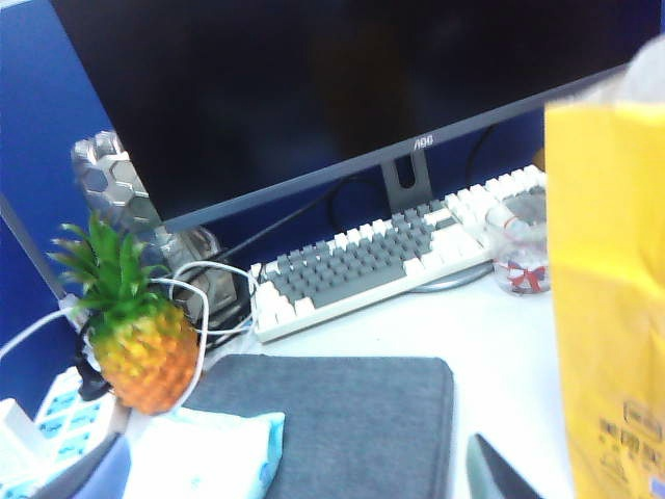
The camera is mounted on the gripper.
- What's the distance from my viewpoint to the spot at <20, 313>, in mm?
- The depth is 598 millimeters.
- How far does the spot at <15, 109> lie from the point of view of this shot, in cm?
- Looks like 57.7 centimeters.
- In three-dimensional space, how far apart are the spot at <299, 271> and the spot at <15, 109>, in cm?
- Around 40.1 centimeters, point to point.
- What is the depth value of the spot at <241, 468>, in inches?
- Depth: 14.0 inches.
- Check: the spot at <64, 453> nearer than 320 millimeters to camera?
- No.
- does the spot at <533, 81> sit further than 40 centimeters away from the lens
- Yes.
